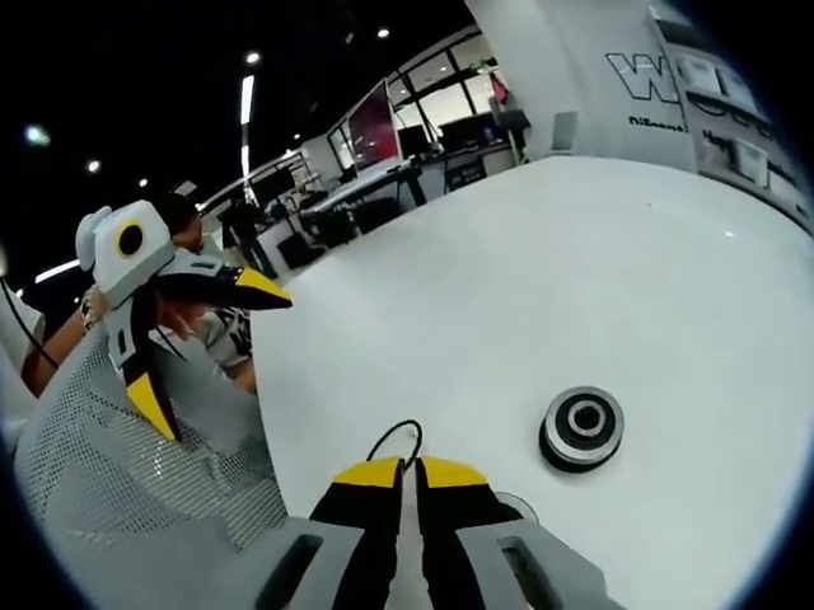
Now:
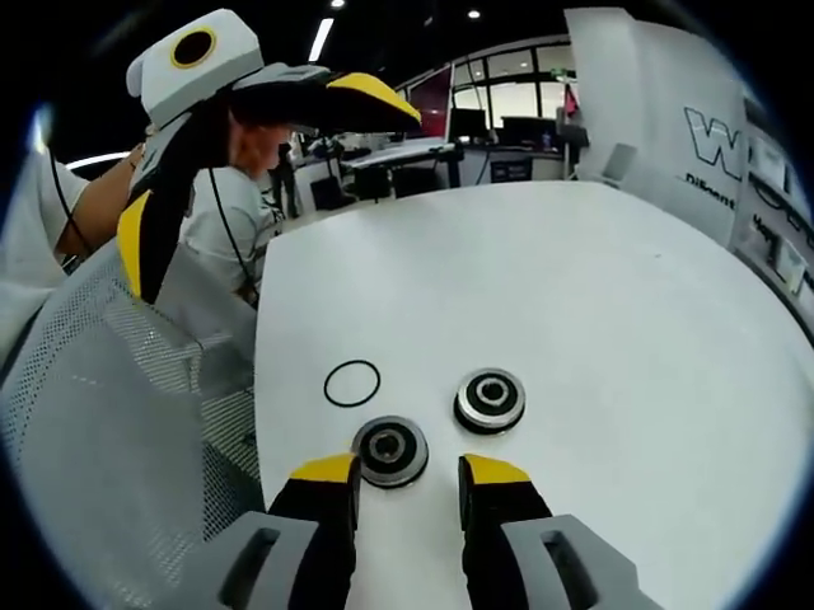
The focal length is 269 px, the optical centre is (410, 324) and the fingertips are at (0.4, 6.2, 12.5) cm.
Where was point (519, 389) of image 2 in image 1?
[613, 405]
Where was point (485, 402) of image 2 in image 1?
[581, 434]
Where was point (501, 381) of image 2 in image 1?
[593, 402]
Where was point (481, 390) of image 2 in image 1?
[574, 420]
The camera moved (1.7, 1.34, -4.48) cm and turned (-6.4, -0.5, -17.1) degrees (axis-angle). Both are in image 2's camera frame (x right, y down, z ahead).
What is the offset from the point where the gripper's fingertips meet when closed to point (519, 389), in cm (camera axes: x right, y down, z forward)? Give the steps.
Match in image 1: (613, 405)
Lens distortion: too large to triangulate
Depth ≈ 15.0 cm
Right of the camera ≈ 6.6 cm
Down from the camera ≈ 3.9 cm
Offset = (right, down, depth) - fingertips = (6.6, 3.9, 15.0) - (0.4, 6.2, 12.5) = (6.2, -2.3, 2.5) cm
Between the fingers? no
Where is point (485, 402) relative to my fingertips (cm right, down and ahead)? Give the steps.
Match in image 1: (581, 434)
Lens distortion: too large to triangulate
Depth ≈ 14.5 cm
Right of the camera ≈ 4.3 cm
Down from the camera ≈ 4.4 cm
Offset = (right, down, depth) - fingertips = (4.3, 4.4, 14.5) - (0.4, 6.2, 12.5) = (3.9, -1.8, 2.0) cm
Between the fingers? no
